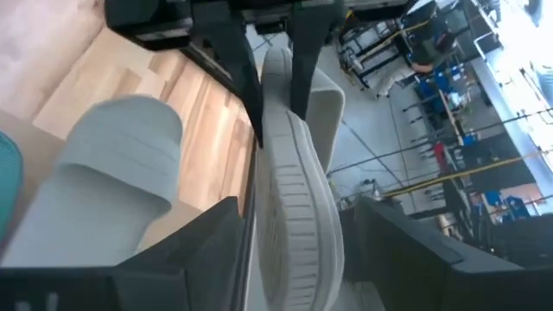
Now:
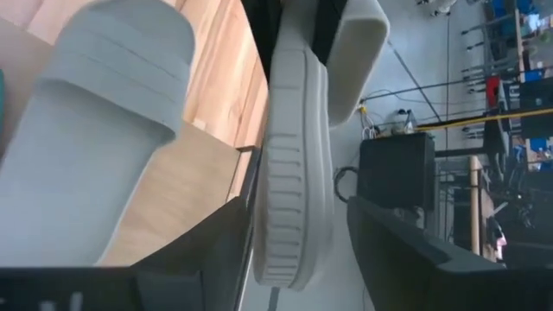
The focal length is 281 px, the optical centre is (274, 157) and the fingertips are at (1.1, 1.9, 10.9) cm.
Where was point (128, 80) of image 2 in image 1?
[132, 161]
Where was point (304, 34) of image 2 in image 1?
[284, 101]
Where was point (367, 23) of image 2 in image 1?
[328, 93]
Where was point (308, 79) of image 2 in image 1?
[294, 128]
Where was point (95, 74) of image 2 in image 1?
[106, 157]
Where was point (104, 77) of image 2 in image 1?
[113, 159]
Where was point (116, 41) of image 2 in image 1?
[122, 131]
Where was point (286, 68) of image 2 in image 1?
[275, 124]
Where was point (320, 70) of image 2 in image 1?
[301, 122]
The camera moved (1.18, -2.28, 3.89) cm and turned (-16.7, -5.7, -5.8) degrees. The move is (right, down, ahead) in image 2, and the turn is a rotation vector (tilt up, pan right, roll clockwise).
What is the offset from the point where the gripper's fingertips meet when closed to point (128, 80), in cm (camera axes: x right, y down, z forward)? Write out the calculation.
Match in image 1: (132, 161)
Lens distortion: small
Corrected for the turn = (132, 161) rotated by (16.7, 5.7, 5.8) degrees = (165, 65)
Disparity in x = 165 - 128 = 37 px
Pixels from centre = 165 - 274 = -109 px
Depth = (focal length * move right - pixels from centre * move ahead) / disparity = (281 * 1.18 - (-109) * 3.89) / 37 = (331.58 - (-424.01)) / 37 = 755.59 / 37 = 20.4 cm
Right of the camera ~ -10.8 cm
Down from the camera ~ -5.6 cm
Offset = (right, down, depth) - fingertips = (-10.8, -5.6, 20.4) - (1.1, 1.9, 10.9) = (-11.9, -7.5, 9.5) cm
Between the fingers? no
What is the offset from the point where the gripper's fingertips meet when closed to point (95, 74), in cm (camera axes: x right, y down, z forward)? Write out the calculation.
Match in image 1: (106, 157)
Lens distortion: small
Corrected for the turn = (106, 157) rotated by (16.7, 5.7, 5.8) degrees = (140, 59)
Disparity in x = 140 - 95 = 45 px
Pixels from centre = 140 - 274 = -134 px
Depth = (focal length * move right - pixels from centre * move ahead) / disparity = (281 * 1.18 - (-134) * 3.89) / 45 = (331.58 - (-521.26)) / 45 = 852.84 / 45 = 19.0 cm
Right of the camera ~ -12.3 cm
Down from the camera ~ -5.6 cm
Offset = (right, down, depth) - fingertips = (-12.3, -5.6, 19.0) - (1.1, 1.9, 10.9) = (-13.4, -7.5, 8.1) cm
Between the fingers? no
